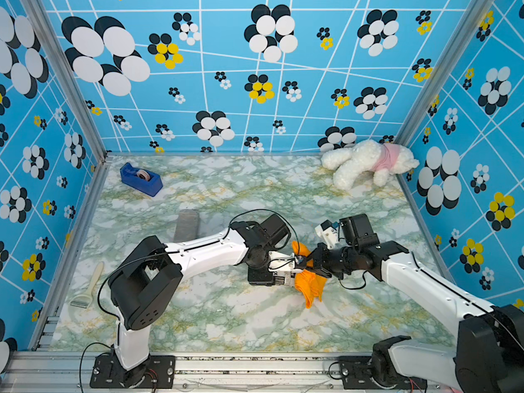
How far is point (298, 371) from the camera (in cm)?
76.6
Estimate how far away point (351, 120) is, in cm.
115.0
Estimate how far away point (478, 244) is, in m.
0.852
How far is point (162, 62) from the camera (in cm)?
97.9
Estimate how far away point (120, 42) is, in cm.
92.2
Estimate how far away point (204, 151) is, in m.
1.275
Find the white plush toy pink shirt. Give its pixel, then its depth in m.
(381, 160), 1.081 m
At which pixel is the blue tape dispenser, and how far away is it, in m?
(150, 184), 1.066 m
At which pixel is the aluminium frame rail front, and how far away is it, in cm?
(206, 385), 73.7 cm
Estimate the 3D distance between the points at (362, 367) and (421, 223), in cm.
56.6
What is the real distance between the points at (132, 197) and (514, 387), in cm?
102.3
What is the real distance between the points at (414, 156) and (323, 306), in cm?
64.6
